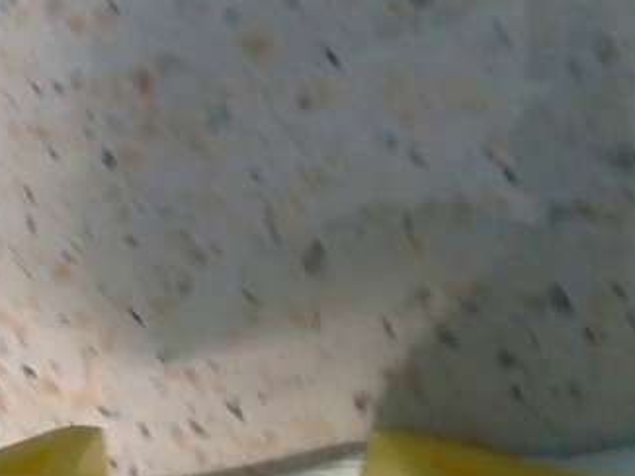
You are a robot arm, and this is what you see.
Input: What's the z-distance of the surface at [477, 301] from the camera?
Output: 3.4 inches
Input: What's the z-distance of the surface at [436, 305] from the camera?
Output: 3.5 inches
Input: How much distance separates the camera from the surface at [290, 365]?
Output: 3.8 inches
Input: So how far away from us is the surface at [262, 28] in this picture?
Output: 3.5 inches
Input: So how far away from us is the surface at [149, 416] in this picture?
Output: 4.2 inches
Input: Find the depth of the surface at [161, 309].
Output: 4.0 inches
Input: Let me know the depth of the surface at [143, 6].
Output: 3.6 inches
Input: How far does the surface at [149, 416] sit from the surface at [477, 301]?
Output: 1.9 inches
